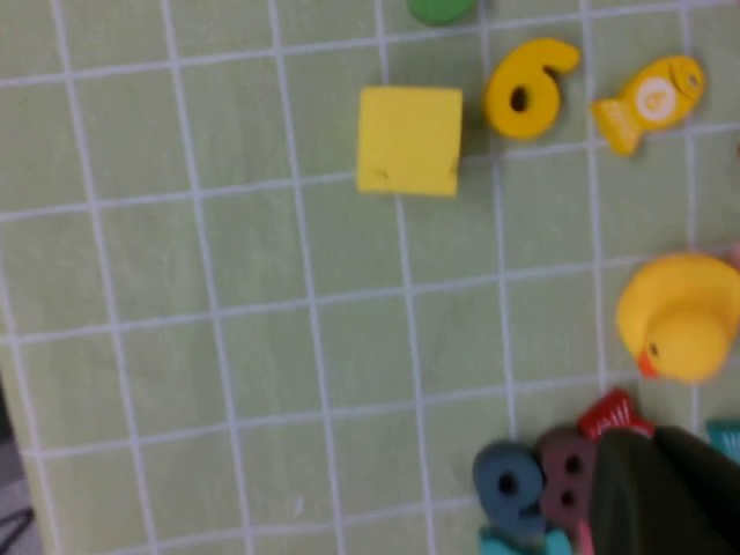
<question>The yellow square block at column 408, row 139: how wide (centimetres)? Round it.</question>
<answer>4 centimetres, roughly.</answer>
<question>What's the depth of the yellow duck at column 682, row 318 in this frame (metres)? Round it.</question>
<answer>0.28 metres, roughly.</answer>
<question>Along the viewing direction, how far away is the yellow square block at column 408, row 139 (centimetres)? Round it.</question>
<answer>The depth is 25 centimetres.</answer>
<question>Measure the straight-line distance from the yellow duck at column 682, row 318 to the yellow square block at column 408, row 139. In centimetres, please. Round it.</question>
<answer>Just about 13 centimetres.</answer>
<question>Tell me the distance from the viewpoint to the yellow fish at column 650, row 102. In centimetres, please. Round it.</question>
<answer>I'd say 27 centimetres.</answer>
